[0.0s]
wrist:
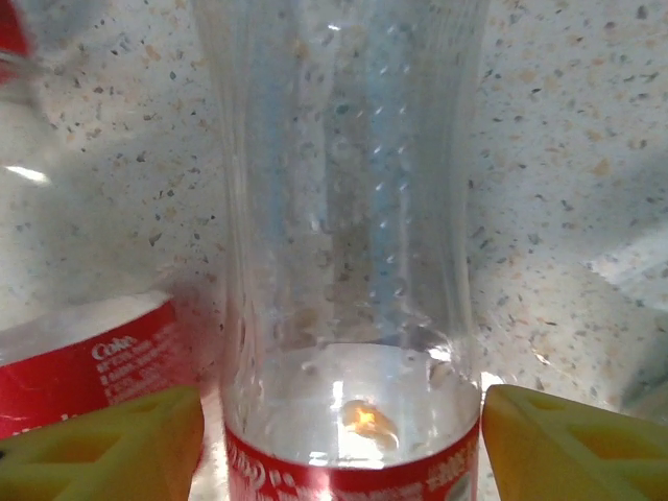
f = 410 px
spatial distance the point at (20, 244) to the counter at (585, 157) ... 18.0cm
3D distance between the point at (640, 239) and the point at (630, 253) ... 0.5cm
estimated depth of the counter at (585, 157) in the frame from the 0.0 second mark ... 11.9cm
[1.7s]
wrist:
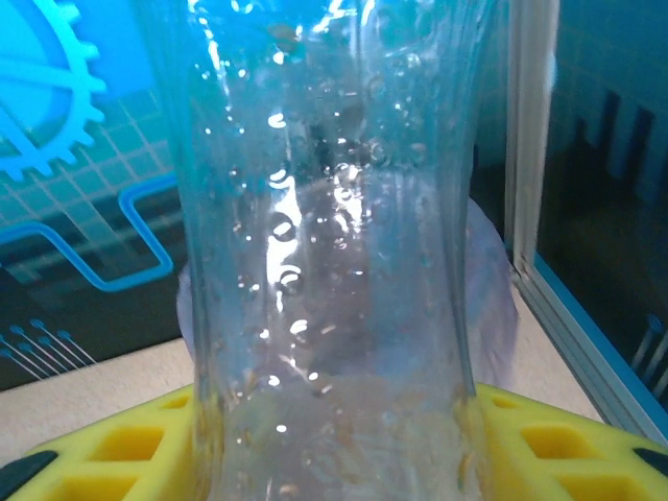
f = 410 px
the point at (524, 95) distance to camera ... 50.0cm
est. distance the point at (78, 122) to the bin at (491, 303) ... 48.9cm
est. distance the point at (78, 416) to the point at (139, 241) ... 32.1cm
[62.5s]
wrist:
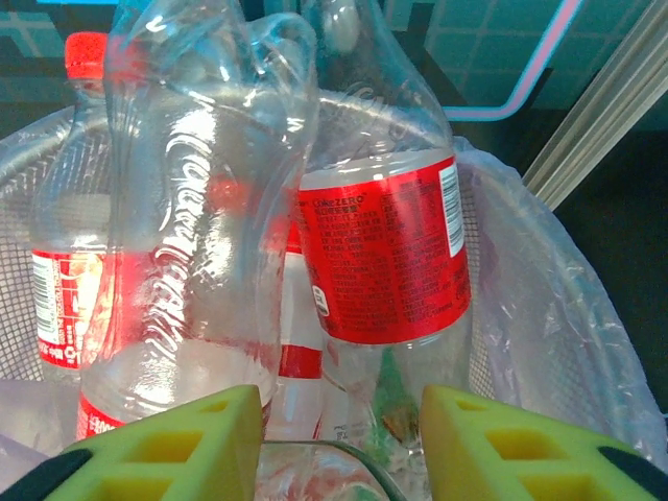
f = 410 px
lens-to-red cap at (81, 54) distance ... 15.4cm
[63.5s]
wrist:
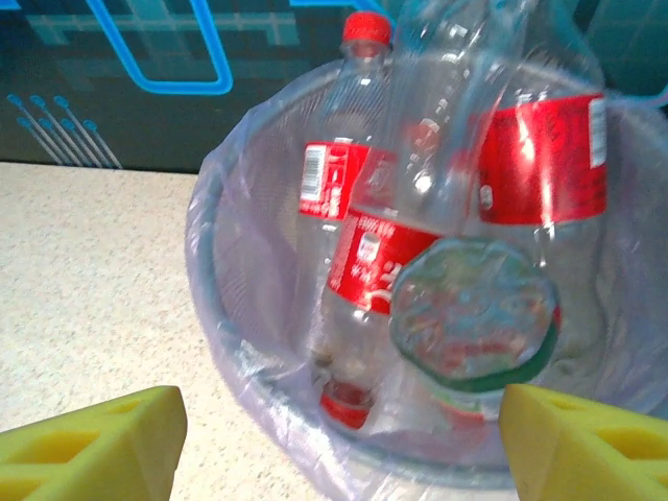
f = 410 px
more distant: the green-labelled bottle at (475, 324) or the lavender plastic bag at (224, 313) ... the lavender plastic bag
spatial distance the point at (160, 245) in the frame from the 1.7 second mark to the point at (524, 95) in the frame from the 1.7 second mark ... 53.4cm
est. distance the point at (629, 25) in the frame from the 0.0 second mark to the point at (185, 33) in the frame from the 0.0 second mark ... 12.7cm
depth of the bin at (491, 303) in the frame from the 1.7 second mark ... 29.2cm
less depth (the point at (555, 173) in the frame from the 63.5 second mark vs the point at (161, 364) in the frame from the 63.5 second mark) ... the point at (555, 173) in the frame from the 63.5 second mark
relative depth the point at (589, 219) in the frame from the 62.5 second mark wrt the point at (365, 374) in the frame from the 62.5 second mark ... 25.3cm
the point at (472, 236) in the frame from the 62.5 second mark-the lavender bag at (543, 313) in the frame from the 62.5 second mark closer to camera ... the lavender bag at (543, 313) in the frame from the 62.5 second mark
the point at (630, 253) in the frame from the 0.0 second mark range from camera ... 12.3cm
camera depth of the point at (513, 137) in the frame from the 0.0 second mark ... 11.9cm
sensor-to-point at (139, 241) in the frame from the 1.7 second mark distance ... 59.1cm
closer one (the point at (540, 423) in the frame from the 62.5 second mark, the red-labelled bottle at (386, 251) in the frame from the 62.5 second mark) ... the point at (540, 423) in the frame from the 62.5 second mark
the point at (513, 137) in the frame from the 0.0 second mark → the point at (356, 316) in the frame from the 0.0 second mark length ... 7.1cm
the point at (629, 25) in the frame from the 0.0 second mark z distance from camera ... 11.3cm
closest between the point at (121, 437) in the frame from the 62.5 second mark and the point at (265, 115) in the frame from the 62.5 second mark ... the point at (121, 437) in the frame from the 62.5 second mark
